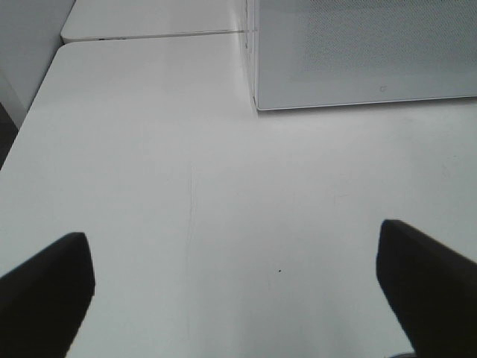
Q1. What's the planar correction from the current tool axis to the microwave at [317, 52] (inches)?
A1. 4.1 inches to the right, then 1.5 inches up.

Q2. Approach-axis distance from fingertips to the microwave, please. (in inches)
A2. 14.8 inches.

